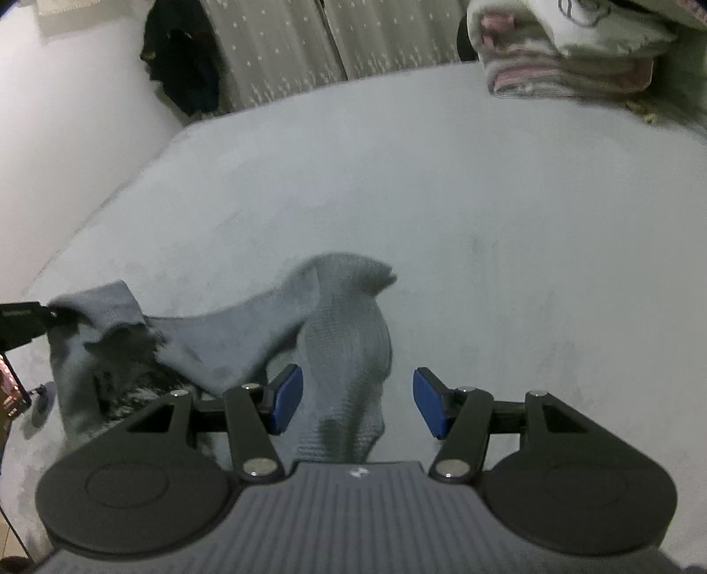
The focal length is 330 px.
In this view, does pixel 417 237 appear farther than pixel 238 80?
No

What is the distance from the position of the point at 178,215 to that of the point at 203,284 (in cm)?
29.9

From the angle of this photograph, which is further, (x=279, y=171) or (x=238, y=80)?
(x=238, y=80)

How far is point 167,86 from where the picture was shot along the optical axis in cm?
161.4

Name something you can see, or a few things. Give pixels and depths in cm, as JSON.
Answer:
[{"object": "pale grey bed", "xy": [486, 212], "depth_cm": 29.8}, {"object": "grey knitted garment", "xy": [248, 327], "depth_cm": 22.6}]

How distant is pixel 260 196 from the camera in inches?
18.95

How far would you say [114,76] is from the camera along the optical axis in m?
1.32

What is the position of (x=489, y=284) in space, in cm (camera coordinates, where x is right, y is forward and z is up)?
(10.0, 23.3, 0.7)

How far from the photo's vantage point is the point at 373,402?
0.551ft

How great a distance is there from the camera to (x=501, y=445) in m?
0.13

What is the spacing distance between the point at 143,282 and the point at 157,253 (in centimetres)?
7.2

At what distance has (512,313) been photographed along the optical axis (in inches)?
8.23

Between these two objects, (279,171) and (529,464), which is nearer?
(529,464)

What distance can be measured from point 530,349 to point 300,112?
1003 mm

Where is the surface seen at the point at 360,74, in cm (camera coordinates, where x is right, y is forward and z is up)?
(3.0, 181.7, 144.1)

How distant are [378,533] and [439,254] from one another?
0.823 feet

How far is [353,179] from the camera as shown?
42.8 cm

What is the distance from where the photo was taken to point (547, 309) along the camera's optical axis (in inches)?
7.94
